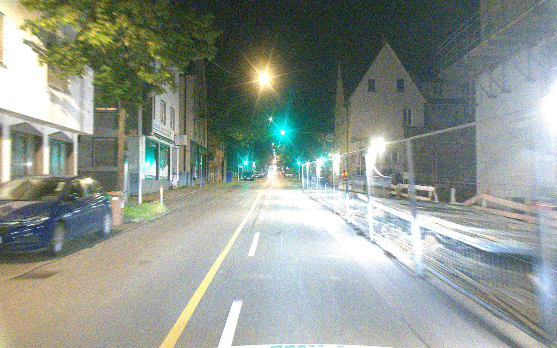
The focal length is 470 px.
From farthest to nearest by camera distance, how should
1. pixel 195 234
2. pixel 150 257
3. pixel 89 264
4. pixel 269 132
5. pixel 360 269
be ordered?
pixel 269 132 → pixel 195 234 → pixel 150 257 → pixel 89 264 → pixel 360 269

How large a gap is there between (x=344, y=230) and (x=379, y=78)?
33173 millimetres

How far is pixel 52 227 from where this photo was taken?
28.0 ft

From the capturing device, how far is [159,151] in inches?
1283

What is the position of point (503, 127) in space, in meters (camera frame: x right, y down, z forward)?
(11.92, -2.26, 25.37)

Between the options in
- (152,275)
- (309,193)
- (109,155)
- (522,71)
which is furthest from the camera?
(309,193)

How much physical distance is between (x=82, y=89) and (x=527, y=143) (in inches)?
805

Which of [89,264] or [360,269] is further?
[89,264]

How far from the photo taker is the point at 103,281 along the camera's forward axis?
21.7 ft

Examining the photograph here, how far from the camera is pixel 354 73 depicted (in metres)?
47.3

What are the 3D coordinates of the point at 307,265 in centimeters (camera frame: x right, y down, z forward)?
(40, 149, 774)

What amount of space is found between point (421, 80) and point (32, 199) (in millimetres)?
40863

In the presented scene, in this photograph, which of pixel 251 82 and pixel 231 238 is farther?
pixel 251 82

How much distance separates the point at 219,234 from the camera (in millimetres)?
11458

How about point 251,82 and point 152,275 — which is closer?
point 152,275

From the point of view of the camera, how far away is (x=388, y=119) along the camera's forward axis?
4286cm

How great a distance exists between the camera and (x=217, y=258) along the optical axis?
8331 mm

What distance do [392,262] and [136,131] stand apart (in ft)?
42.3

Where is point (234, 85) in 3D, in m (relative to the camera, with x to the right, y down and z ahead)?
(-4.63, -7.88, 45.03)

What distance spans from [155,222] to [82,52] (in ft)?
19.4

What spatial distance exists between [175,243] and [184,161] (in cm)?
3477

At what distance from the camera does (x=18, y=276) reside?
7.16 metres

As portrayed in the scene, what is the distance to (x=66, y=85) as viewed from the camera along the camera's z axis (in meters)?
17.1
